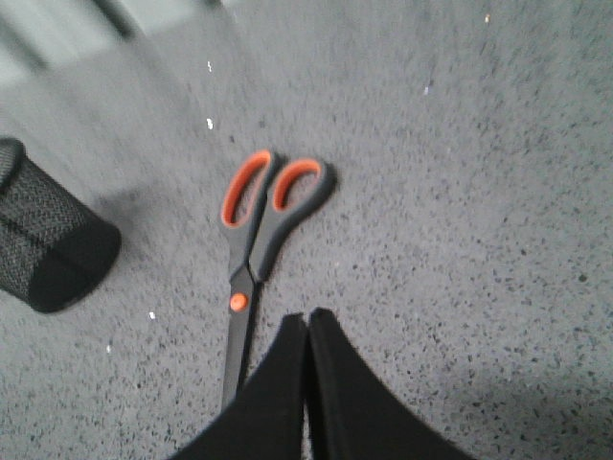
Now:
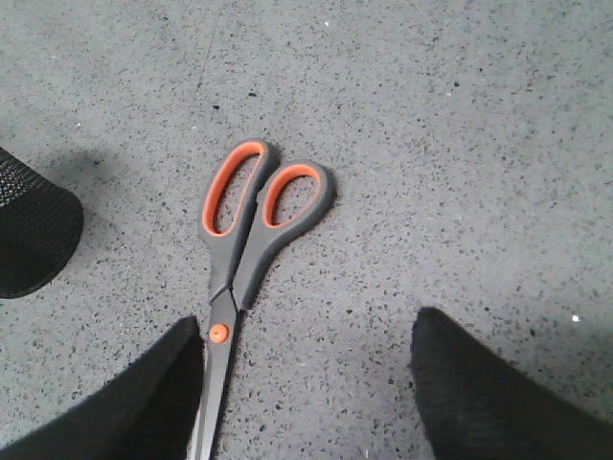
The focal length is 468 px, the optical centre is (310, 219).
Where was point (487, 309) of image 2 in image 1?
[479, 241]
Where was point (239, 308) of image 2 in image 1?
[256, 279]
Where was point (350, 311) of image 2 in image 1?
[355, 267]
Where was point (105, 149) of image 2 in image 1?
[140, 186]
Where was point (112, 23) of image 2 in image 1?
[146, 99]
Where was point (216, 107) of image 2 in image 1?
[232, 140]
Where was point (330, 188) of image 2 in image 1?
[331, 175]
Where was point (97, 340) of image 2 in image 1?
[131, 331]
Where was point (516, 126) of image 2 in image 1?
[487, 101]
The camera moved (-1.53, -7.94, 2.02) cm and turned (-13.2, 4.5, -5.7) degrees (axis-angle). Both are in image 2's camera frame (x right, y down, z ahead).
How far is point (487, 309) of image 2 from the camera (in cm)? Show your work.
Match in image 1: (479, 241)
Lens distortion: small
Corrected for the turn = (479, 241) rotated by (13.2, -4.5, 5.7) degrees = (443, 148)
Disparity in y = 148 − 309 = -161 px
Pixels from centre = 148 − 219 = -71 px
Depth = (focal length × move down − pixels from centre × move ahead) / disparity = (468 × (-7.94) − (-71) × 2.02) / (-161) = (-3715.92 − (-143.42)) / (-161) = -3572.5 / (-161) = 22.2 cm
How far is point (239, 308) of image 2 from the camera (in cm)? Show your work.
Match in image 1: (256, 279)
Lens distortion: small
Corrected for the turn = (256, 279) rotated by (13.2, -4.5, 5.7) degrees = (218, 163)
Disparity in y = 163 − 308 = -145 px
Pixels from centre = 163 − 219 = -56 px
Depth = (focal length × move down − pixels from centre × move ahead) / disparity = (468 × (-7.94) − (-56) × 2.02) / (-145) = (-3715.92 − (-113.12)) / (-145) = -3602.8 / (-145) = 24.8 cm
